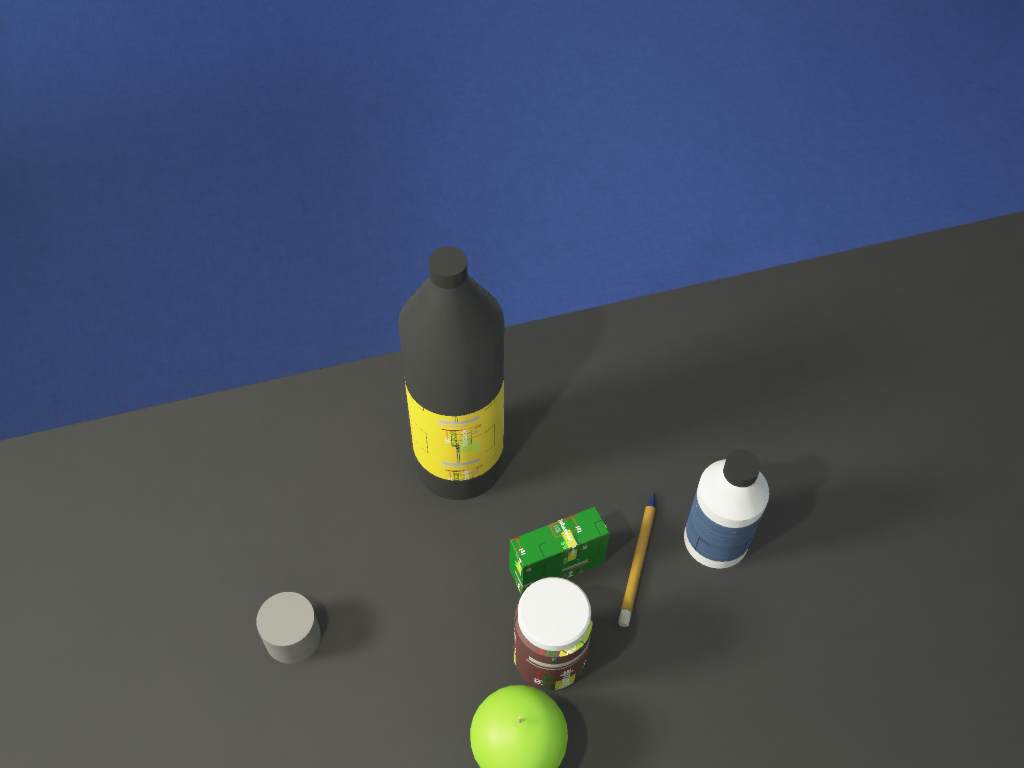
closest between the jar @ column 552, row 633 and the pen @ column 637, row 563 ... the jar
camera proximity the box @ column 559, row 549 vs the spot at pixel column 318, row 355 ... the box @ column 559, row 549
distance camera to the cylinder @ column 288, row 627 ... 99.3 cm
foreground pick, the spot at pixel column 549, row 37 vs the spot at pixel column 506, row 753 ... the spot at pixel column 506, row 753
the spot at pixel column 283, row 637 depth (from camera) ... 98.8 cm
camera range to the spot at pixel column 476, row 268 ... 220.3 cm
